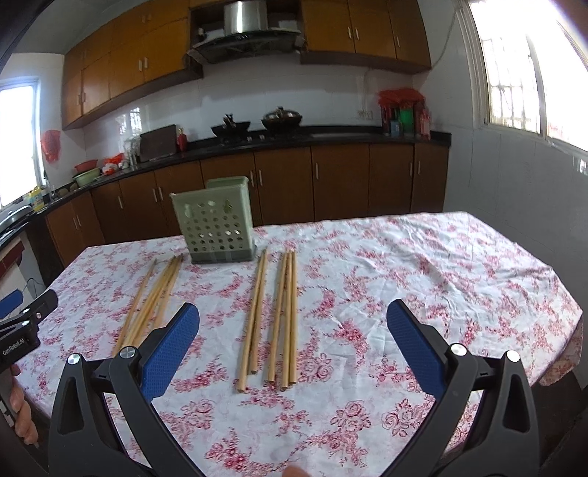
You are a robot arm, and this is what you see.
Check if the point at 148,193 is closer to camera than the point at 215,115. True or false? True.
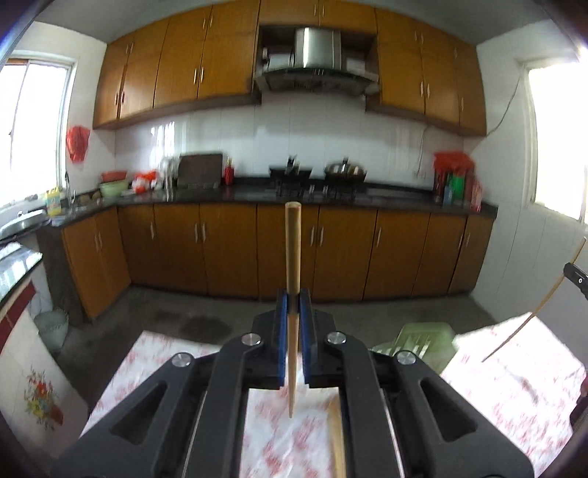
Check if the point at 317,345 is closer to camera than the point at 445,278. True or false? True.
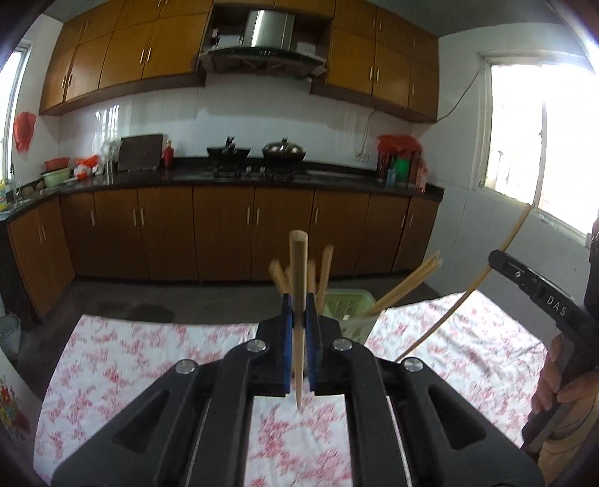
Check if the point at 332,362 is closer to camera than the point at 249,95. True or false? True.
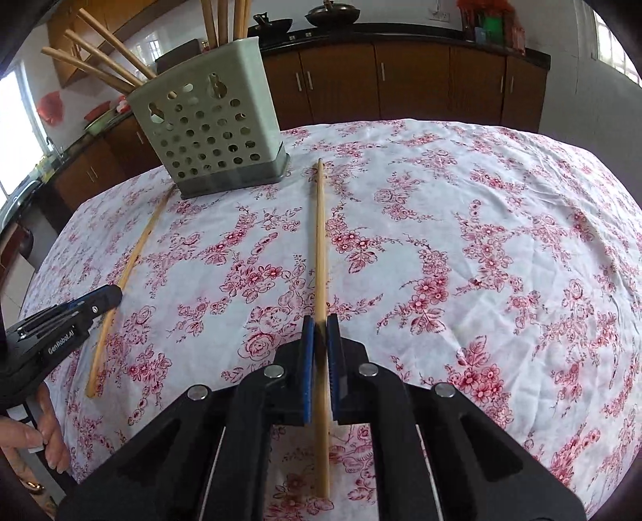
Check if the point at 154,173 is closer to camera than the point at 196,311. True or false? False.
